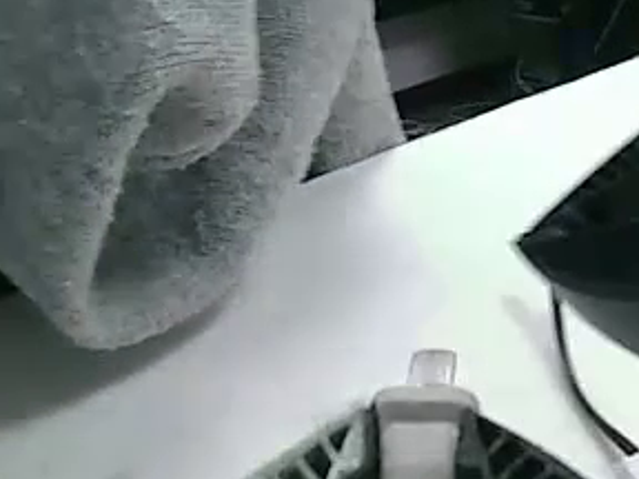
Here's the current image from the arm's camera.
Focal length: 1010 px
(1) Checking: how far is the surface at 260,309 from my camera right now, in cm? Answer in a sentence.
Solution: Along the camera's viewing axis, the surface at 260,309 is 39.0 cm out.
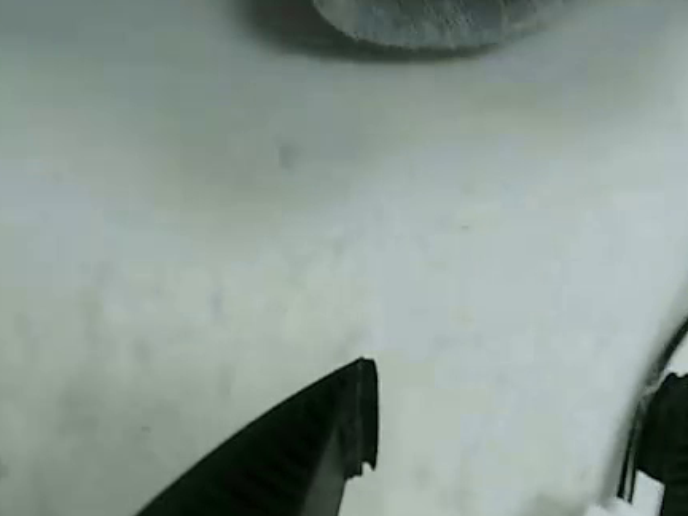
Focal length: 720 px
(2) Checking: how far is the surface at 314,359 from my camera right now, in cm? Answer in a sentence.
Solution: Along the camera's viewing axis, the surface at 314,359 is 25.3 cm out.
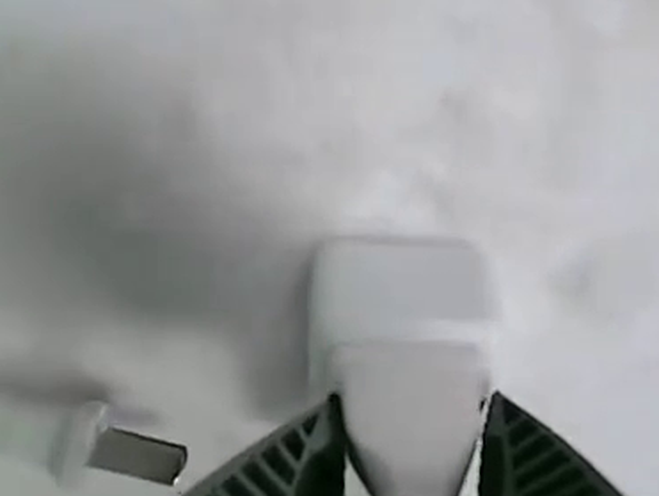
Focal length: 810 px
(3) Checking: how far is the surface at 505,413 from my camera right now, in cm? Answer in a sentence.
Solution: Along the camera's viewing axis, the surface at 505,413 is 11.9 cm out.
